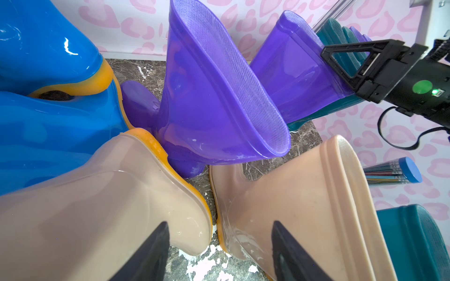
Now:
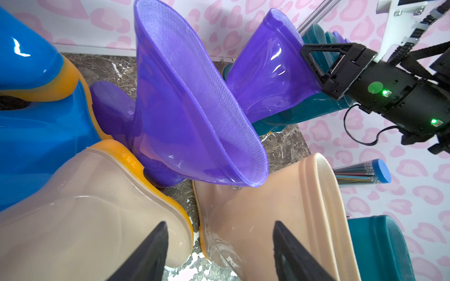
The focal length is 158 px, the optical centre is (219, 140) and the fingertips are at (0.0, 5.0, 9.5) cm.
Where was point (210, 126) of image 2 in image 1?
[236, 100]
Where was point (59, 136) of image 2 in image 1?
[95, 125]
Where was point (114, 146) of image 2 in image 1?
[143, 134]
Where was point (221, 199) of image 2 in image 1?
[239, 190]
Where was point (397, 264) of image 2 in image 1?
[433, 256]
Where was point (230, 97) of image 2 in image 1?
[253, 77]
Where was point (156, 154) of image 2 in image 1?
[180, 140]
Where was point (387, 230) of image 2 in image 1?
[419, 221]
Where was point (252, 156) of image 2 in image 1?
[273, 133]
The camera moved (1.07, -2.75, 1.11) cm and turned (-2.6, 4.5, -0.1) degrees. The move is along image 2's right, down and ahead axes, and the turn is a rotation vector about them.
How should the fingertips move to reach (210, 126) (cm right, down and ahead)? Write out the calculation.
Match in image 1: (236, 100)
Lens distortion: small
With the camera's turn undone = (236, 100) rotated by (2.6, -4.5, 0.1) degrees = (224, 93)
Shift in y = 93 - 126 = -33 px
Pixels from centre = 93 - 140 = -47 px
Depth = (focal length * move down - pixels from centre * move ahead) / shift = (158 * (-2.75) - (-47) * 1.11) / (-33) = (-434.5 - (-52.17)) / (-33) = -382.33 / (-33) = 11.6 cm
Right of the camera = (x - centre x) * depth / focal length = (210 - 219) * 11.6 / 158 = -0.7 cm
Down from the camera = (y - centre y) * depth / focal length = (126 - 140) * 11.6 / 158 = -1.0 cm
From the fingertips = (right, down, depth) - fingertips = (-0.7, -1.0, 11.6) - (0.0, 5.0, 9.5) = (-0.7, -6.0, 2.1) cm
Between the fingers? no
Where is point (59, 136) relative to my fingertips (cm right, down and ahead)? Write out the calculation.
Match in image 1: (95, 125)
Lens distortion: small
With the camera's turn undone = (95, 125) rotated by (2.6, -4.5, 0.1) degrees = (73, 116)
Shift in y = 116 - 136 = -20 px
Pixels from centre = 116 - 140 = -24 px
Depth = (focal length * move down - pixels from centre * move ahead) / shift = (158 * (-2.75) - (-24) * 1.11) / (-20) = (-434.5 - (-26.64)) / (-20) = -407.86 / (-20) = 20.4 cm
Right of the camera: about -20.8 cm
Down from the camera: about -0.4 cm
From the fingertips = (right, down, depth) - fingertips = (-20.8, -0.4, 20.4) - (0.0, 5.0, 9.5) = (-20.8, -5.4, 10.9) cm
Between the fingers? no
